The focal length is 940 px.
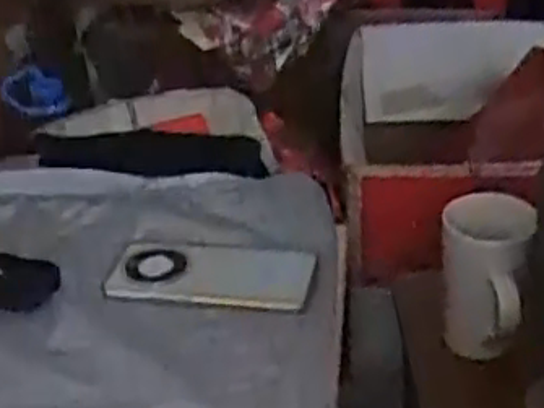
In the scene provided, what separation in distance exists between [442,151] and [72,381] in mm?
1375

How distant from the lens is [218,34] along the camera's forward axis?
149.8 cm

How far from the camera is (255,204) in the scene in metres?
0.807

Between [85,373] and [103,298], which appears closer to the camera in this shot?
[85,373]

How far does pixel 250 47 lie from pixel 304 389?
99.9cm

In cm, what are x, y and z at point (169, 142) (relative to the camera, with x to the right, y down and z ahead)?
(-13.7, -8.2, 125.6)

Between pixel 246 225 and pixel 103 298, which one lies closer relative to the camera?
pixel 103 298

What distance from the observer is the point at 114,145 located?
1.260m

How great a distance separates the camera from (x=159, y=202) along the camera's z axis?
82.8cm

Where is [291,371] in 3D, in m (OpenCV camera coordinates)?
(0.013, 0.113, 0.627)

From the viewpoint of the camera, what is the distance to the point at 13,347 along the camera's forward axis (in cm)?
66.3

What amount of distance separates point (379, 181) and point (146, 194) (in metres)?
0.542

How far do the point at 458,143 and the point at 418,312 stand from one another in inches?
32.30

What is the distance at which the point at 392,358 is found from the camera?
3.695ft

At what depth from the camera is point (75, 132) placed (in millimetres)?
1273

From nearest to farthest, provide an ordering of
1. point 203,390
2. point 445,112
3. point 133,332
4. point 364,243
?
1. point 203,390
2. point 133,332
3. point 364,243
4. point 445,112

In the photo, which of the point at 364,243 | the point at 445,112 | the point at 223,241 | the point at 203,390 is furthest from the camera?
the point at 445,112

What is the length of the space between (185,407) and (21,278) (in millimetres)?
196

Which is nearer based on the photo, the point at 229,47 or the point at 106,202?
the point at 106,202

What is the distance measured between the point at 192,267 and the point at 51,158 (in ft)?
1.779

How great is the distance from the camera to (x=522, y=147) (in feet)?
5.560

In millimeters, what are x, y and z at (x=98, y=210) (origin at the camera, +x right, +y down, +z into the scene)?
(-154, 6, 825)

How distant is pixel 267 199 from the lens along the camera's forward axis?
81.0cm
